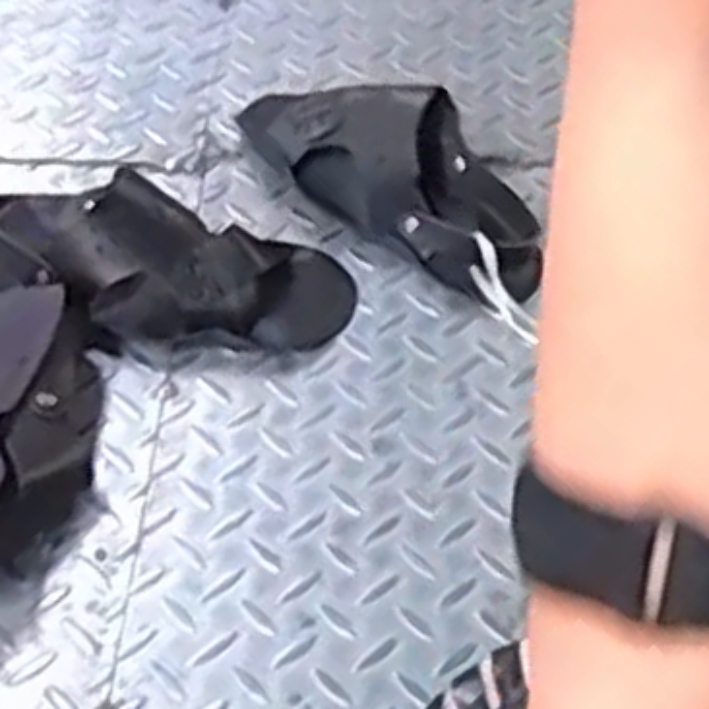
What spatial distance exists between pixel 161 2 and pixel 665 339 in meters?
0.964

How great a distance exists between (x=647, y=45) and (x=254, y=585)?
577 mm

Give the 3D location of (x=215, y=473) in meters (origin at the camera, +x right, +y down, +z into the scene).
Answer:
(-0.087, 0.075, 0.805)

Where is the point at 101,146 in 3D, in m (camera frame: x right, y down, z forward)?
(-0.195, -0.161, 0.997)

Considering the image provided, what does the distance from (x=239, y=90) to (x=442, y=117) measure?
0.675 ft

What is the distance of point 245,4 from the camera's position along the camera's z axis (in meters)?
1.120

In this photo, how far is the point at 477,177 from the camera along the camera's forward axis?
0.940 meters

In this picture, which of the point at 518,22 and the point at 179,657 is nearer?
the point at 179,657

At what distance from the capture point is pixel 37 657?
0.722m

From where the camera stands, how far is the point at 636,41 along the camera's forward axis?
0.223m

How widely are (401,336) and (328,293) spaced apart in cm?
6.1

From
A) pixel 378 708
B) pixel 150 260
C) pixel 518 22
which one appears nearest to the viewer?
pixel 378 708

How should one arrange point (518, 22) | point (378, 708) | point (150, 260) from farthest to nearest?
point (518, 22) > point (150, 260) > point (378, 708)

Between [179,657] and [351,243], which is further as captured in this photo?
[351,243]

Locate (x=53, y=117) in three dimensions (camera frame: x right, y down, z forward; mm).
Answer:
(-238, -188, 1024)

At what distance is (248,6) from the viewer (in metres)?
1.116

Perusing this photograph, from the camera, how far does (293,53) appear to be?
1063 millimetres

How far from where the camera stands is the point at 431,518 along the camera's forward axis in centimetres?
78.4

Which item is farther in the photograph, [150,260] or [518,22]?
[518,22]

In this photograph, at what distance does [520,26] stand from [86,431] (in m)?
0.526

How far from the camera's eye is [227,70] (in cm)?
105.4

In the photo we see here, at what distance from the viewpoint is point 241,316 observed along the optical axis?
2.822 ft

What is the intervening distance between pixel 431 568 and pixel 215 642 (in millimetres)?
133
